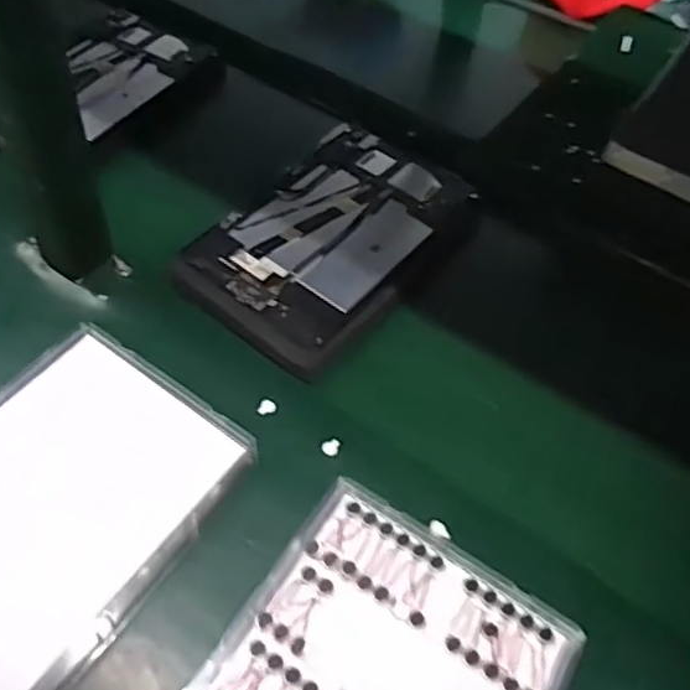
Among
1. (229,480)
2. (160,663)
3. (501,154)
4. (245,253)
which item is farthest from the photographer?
(501,154)

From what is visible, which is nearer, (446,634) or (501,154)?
(446,634)

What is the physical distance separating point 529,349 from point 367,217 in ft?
0.616

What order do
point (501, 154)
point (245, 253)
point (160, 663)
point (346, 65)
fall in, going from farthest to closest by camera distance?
point (346, 65) → point (501, 154) → point (245, 253) → point (160, 663)

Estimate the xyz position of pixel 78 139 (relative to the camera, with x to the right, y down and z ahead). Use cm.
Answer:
(-18.8, -14.5, 47.9)

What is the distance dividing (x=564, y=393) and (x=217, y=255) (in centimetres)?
32.5

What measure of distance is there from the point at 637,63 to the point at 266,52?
42.1cm

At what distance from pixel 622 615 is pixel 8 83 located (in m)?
0.578

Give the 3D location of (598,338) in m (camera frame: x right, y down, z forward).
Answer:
(0.226, -0.008, 0.644)

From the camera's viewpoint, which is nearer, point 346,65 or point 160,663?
point 160,663

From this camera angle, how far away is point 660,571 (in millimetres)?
575

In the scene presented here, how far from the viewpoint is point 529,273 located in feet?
2.134

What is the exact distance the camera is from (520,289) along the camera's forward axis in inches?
25.43

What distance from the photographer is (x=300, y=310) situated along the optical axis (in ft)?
1.806

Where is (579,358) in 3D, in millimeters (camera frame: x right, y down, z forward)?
(208, 10, 641)

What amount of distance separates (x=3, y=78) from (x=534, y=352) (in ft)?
1.546

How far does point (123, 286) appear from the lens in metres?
0.564

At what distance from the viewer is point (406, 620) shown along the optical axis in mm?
416

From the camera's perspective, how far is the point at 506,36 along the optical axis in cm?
99.7

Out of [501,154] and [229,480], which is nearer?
[229,480]

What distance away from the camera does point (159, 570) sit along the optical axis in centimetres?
43.4

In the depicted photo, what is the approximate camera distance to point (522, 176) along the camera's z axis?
2.182 feet

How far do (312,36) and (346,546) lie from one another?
116.5cm
